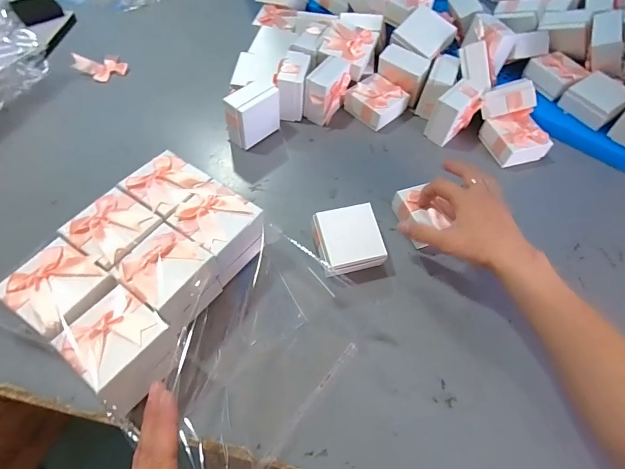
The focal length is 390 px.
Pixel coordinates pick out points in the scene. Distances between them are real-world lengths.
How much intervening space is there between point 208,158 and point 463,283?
14.85 inches

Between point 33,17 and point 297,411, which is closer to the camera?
point 297,411

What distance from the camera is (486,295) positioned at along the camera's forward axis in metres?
0.462

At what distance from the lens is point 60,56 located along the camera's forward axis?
0.650 metres

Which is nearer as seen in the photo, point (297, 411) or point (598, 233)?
point (297, 411)

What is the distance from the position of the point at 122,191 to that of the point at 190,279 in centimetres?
13.4

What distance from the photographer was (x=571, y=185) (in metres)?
0.572

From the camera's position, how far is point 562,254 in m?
0.518

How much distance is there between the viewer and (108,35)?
69.1 cm

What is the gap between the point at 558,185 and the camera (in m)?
0.575

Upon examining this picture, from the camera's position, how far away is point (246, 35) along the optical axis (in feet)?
2.193

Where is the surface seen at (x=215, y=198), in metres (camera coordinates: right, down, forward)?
(-0.102, -0.037, 0.413)

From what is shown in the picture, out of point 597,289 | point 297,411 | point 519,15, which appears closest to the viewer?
point 297,411

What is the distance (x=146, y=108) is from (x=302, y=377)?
468 mm

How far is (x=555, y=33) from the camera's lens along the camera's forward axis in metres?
0.665

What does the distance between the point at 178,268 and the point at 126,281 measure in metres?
0.047

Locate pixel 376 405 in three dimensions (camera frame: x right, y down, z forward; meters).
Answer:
(0.063, 0.168, 0.388)

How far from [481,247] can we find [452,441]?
0.630 feet

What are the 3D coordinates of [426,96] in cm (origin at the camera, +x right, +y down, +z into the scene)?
(17.2, -20.8, 59.5)

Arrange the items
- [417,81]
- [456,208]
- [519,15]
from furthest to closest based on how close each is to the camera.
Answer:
[519,15] > [417,81] > [456,208]

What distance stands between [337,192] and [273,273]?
0.490ft

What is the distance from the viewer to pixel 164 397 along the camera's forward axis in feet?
0.918

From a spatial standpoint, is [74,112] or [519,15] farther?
[519,15]
